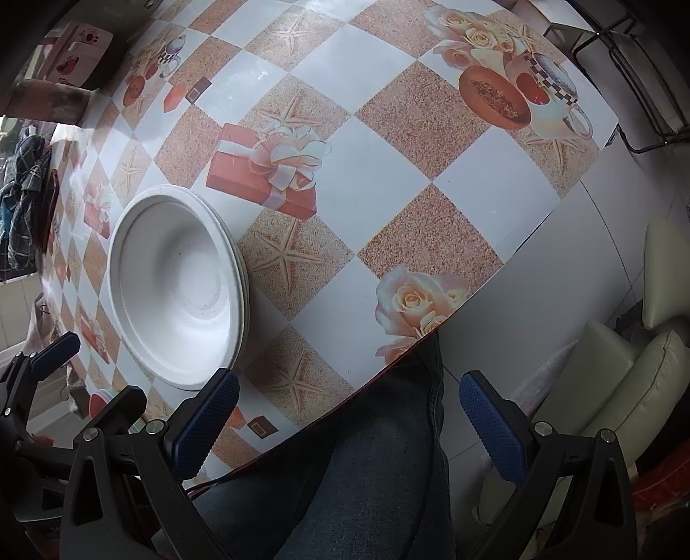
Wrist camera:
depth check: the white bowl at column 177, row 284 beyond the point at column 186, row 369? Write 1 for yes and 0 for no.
1
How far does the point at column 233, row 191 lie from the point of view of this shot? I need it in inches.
Around 6.2 inches.
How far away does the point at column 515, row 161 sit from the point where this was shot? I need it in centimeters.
The camera is 11.7 centimeters from the point at column 515, row 161.
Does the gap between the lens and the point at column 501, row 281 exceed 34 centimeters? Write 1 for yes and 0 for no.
1
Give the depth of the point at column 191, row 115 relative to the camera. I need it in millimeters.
Around 150 millimeters.
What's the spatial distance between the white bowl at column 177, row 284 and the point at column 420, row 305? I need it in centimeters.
Looks like 17.3 centimeters.
